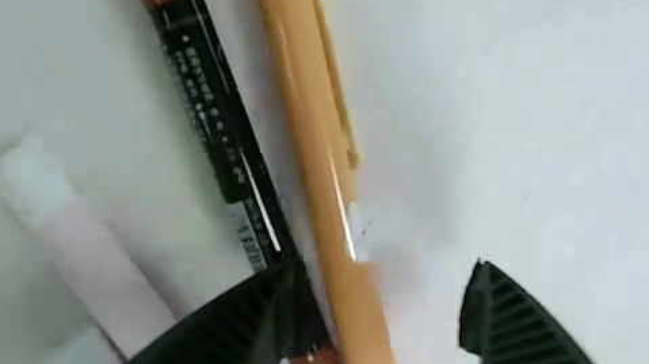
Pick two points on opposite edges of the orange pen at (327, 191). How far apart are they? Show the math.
Actual span ≈ 1.1 cm
Opposite edges: (306, 196), (355, 185)
Apparent span = √((355 - 306)² + (196 - 185)²) = 50 px
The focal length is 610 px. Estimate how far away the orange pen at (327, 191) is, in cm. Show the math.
Depth = focal length × actual span / apparent span = 610 × 1.1 / 50 = 13.4 cm
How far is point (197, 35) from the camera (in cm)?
13.1
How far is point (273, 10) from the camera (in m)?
0.13
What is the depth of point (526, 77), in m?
0.15
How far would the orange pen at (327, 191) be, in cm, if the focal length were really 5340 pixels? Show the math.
Depth = focal length × actual span / apparent span = 5340 × 1.1 / 50 = 117.5 cm
